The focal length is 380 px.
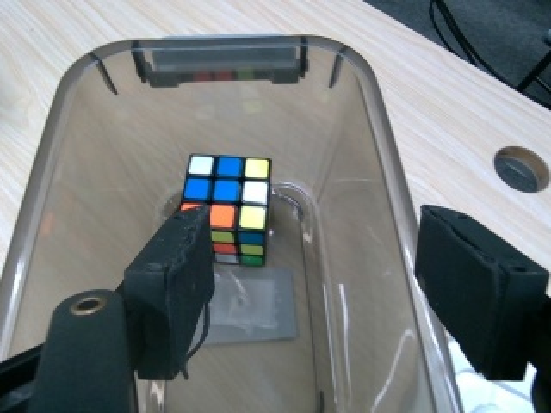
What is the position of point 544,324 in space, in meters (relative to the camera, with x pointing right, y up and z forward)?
(0.048, -0.021, 0.065)

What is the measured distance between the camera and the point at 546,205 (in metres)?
0.310

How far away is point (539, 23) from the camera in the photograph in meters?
1.394

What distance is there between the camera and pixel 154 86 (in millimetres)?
225

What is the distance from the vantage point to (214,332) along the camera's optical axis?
25.8 centimetres

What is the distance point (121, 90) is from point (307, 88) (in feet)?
0.362

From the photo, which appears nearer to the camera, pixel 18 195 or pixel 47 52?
pixel 18 195

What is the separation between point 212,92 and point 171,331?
0.635 feet

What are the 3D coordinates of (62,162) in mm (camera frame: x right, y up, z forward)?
(-99, 21, 176)

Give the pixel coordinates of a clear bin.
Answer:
[38, 215]

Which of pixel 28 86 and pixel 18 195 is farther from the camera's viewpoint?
pixel 28 86

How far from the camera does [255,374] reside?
24.8 cm

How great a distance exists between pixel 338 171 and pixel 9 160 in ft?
0.925

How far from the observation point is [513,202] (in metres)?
0.311

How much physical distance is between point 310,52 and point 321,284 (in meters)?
0.159

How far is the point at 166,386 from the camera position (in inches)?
9.61

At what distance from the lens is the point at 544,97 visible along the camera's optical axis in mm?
1159

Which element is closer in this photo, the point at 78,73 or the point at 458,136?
the point at 78,73
